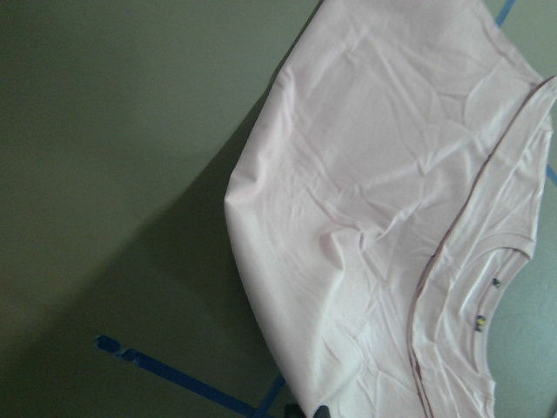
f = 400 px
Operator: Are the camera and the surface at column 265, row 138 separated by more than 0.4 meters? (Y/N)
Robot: N
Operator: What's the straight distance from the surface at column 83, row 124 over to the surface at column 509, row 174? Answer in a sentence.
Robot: The actual distance between the surface at column 83, row 124 and the surface at column 509, row 174 is close to 0.432 meters.
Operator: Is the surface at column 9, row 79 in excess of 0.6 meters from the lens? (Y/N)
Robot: N
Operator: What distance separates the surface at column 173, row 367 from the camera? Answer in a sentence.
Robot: The surface at column 173, row 367 appears at a camera distance of 0.327 meters.
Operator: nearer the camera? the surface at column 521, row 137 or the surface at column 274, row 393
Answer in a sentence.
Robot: Between the surface at column 521, row 137 and the surface at column 274, row 393, the one that comes first in depth is the surface at column 274, row 393.
